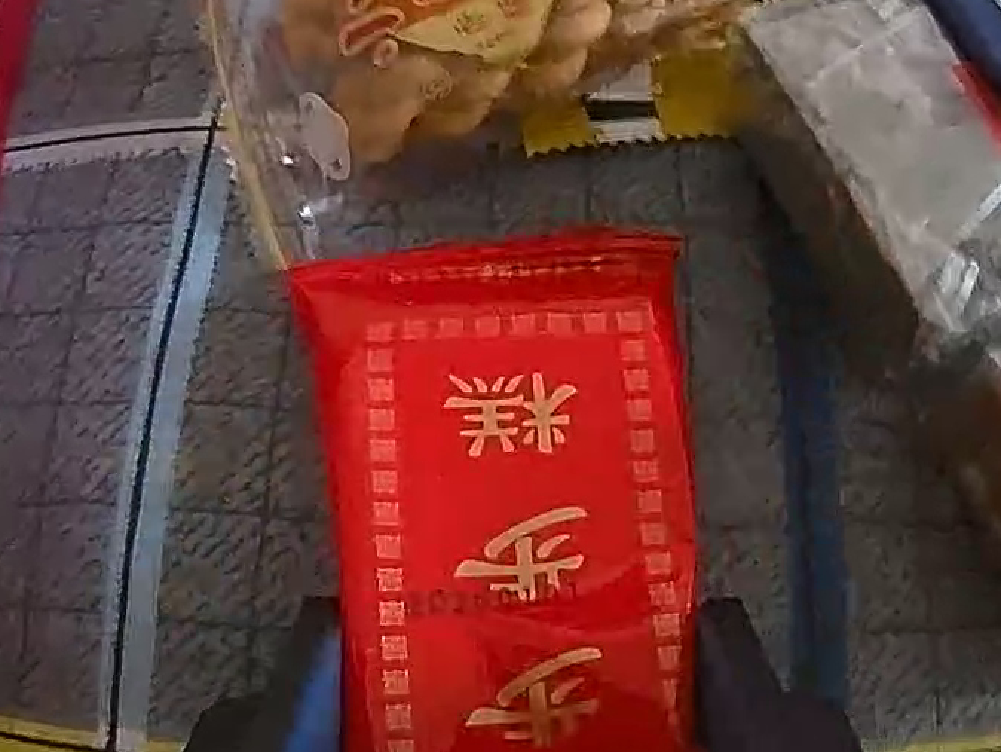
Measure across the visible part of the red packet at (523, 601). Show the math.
Physical size ≈ 4.3 cm
Edges: (344, 619), (694, 585)
Size in the image = √((694 − 344)² + (619 − 585)²) = 352 px
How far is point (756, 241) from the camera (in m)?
0.151
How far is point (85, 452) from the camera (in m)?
0.136
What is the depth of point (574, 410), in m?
0.117
